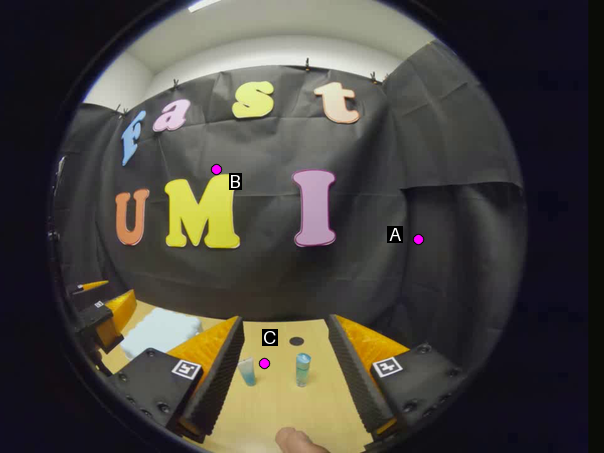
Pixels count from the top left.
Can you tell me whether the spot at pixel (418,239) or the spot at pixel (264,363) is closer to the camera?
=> the spot at pixel (264,363)
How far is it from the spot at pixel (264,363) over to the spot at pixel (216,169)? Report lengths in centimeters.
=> ~84.3 cm
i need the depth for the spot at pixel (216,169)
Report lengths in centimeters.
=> ~76.2 cm
